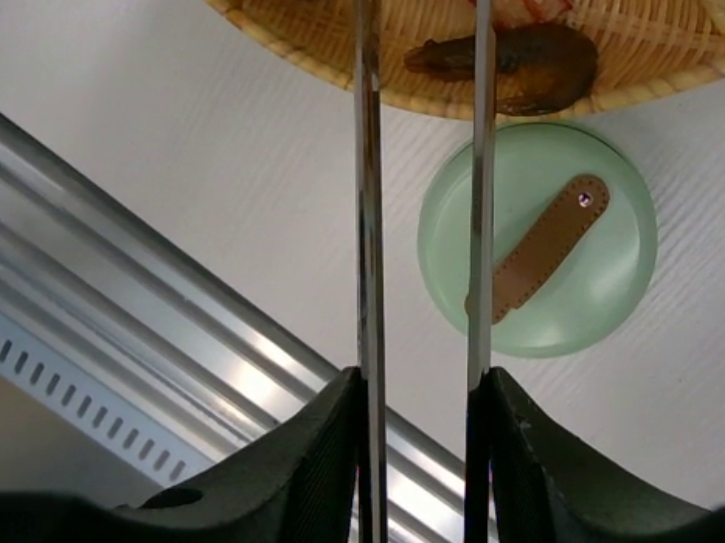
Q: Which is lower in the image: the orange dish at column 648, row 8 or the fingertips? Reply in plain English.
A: The fingertips are lower in the image.
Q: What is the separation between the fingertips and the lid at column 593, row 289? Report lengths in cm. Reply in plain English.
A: The straight-line distance between the gripper tips and the lid at column 593, row 289 is 14.0 centimeters.
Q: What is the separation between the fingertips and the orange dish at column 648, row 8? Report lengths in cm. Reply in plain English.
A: The straight-line distance between the gripper tips and the orange dish at column 648, row 8 is 16.8 centimeters.
